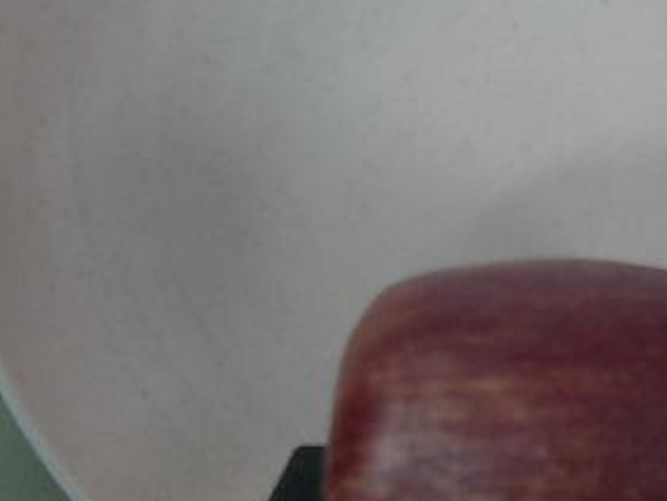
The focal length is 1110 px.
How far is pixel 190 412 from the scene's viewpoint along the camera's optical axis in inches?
8.08

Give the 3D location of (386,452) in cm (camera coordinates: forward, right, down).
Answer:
(11.9, 0.6, 2.2)

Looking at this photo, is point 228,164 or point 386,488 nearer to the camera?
point 386,488

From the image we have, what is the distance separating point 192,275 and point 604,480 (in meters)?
0.11

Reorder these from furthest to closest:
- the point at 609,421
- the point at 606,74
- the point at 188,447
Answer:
1. the point at 188,447
2. the point at 606,74
3. the point at 609,421

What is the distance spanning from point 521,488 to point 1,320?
107 millimetres

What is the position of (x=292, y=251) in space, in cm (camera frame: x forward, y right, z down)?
(20.1, -0.7, 0.0)

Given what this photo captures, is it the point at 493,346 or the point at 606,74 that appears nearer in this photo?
the point at 493,346

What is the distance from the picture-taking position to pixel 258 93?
193mm

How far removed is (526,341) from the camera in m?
0.12

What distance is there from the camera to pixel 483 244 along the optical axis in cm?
19.6

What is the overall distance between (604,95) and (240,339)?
7.8 centimetres

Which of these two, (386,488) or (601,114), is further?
(601,114)

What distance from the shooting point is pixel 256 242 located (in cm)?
20.1

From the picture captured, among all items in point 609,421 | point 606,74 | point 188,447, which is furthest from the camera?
point 188,447

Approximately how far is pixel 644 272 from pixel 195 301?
95 millimetres

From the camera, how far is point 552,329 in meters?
0.12

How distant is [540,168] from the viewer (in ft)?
0.62

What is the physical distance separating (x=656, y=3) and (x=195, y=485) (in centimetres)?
11.6

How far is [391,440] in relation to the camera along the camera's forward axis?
11.9 centimetres

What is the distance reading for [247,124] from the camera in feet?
0.64

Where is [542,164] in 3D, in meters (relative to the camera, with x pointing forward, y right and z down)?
(0.190, 0.036, -0.015)
